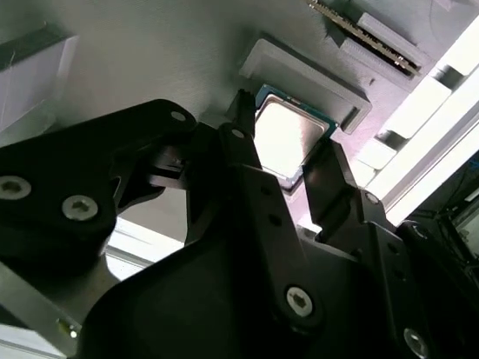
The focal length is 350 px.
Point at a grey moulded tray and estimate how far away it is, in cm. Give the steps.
Position in the image: (273, 64)
Opposite edges: (249, 53), (365, 116)
Span in the image = sqrt((365 - 249)^2 + (116 - 53)^2) = 132 px
Real span ≈ 5.8 cm
Distance = focal length * real span / span in the image = 350 * 5.8 / 132 = 15.4 cm
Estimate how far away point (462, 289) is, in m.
0.096
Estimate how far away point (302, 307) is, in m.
0.065
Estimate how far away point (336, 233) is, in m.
0.118
